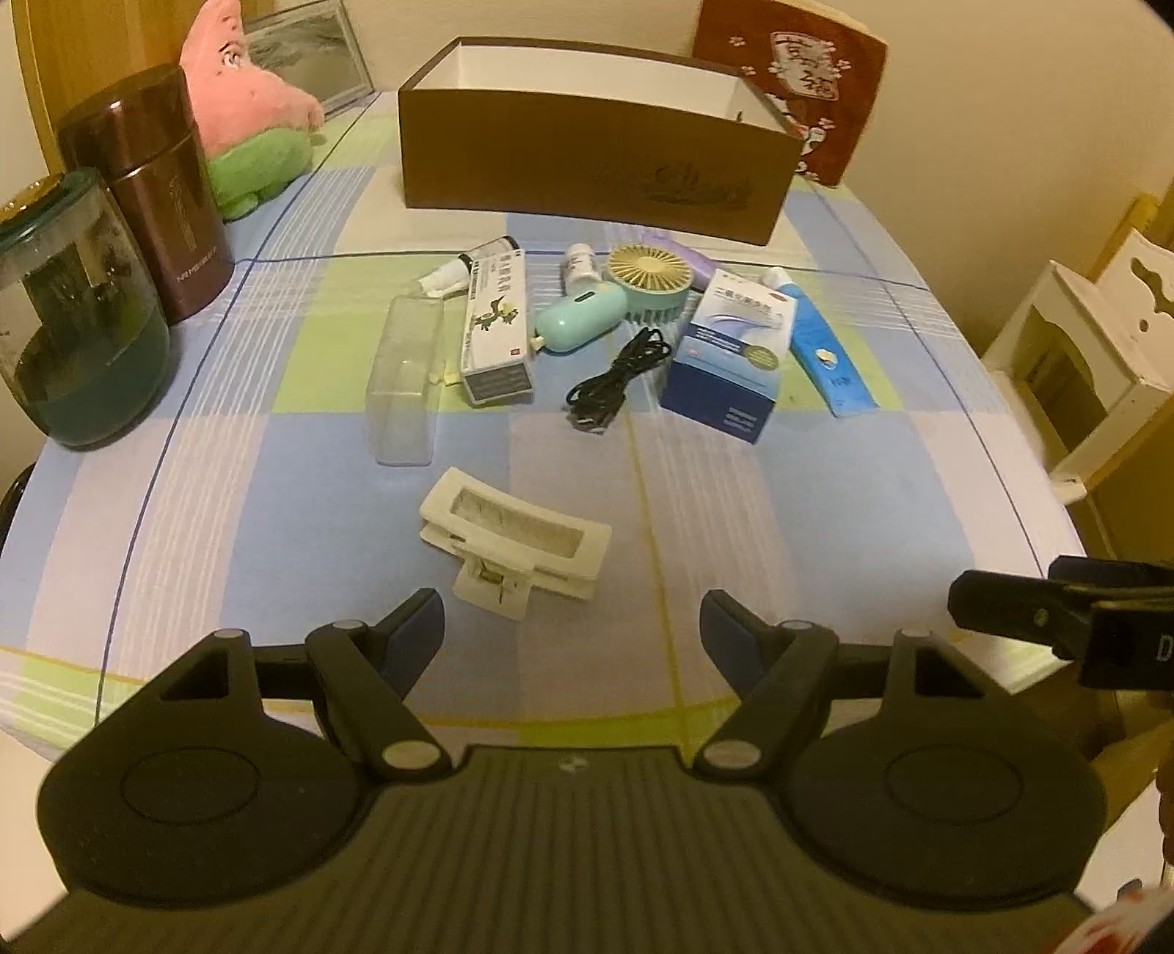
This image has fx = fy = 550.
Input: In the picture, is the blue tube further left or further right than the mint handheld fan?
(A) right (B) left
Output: (A)
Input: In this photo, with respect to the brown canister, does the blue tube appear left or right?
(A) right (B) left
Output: (A)
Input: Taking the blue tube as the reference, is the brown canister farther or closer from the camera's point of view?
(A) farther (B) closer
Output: (B)
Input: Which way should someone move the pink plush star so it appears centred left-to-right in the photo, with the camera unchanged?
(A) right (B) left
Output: (A)
